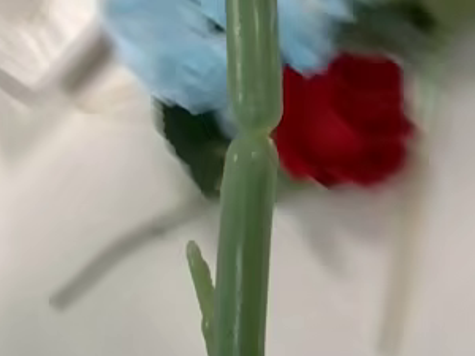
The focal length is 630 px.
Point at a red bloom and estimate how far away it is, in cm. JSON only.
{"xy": [353, 119], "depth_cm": 32.3}
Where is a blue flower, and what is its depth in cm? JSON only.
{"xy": [171, 27], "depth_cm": 40.7}
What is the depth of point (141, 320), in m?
0.42
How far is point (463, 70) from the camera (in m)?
0.36
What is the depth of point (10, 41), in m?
0.75
